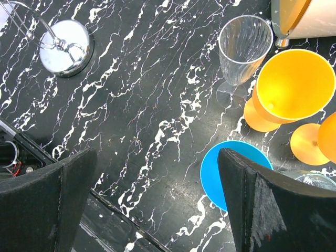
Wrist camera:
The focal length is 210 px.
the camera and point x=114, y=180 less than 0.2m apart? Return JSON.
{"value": false}
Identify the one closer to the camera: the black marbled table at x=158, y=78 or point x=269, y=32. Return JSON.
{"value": "point x=269, y=32"}
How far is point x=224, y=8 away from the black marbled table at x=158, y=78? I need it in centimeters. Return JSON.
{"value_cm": 20.5}
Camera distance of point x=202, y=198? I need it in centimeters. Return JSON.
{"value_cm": 39.8}
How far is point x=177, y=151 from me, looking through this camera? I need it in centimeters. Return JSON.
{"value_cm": 42.1}
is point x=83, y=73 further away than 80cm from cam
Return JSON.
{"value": false}
